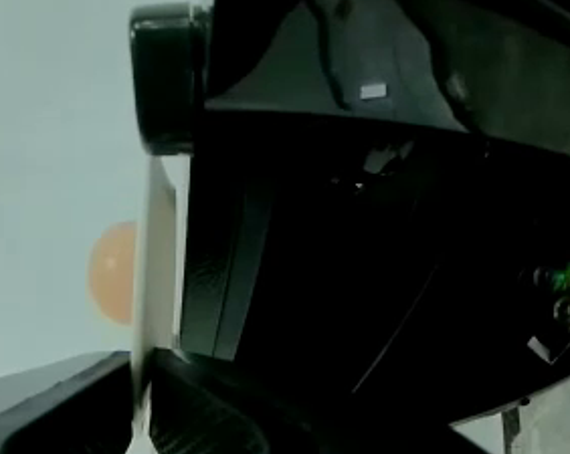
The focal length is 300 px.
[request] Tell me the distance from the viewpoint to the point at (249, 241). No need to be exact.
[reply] 5 inches
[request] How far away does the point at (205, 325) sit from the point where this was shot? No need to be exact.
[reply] 6 inches
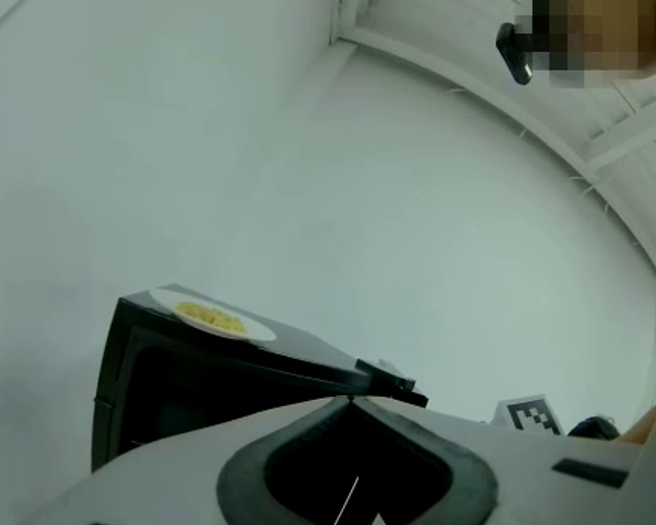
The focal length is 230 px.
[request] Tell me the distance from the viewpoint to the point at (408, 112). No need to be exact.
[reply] 46 inches
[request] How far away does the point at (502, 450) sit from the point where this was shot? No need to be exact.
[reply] 2 inches
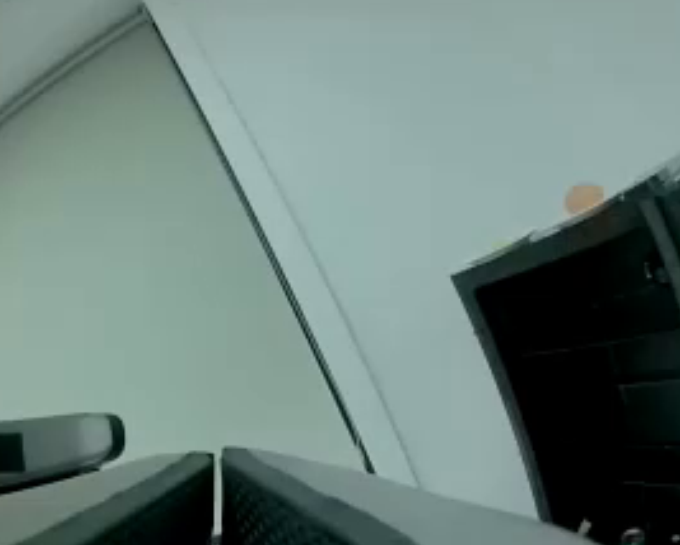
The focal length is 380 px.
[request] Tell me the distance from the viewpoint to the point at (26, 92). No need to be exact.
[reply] 51 inches
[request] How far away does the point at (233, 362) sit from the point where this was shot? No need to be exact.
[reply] 48 inches
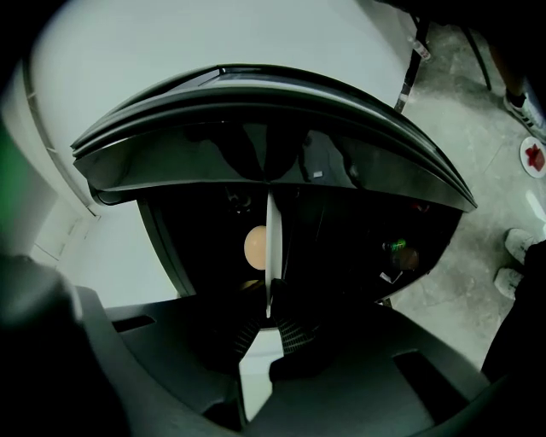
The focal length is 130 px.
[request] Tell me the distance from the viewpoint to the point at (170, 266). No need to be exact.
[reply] 5 inches
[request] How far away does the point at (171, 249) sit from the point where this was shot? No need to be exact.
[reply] 5 inches
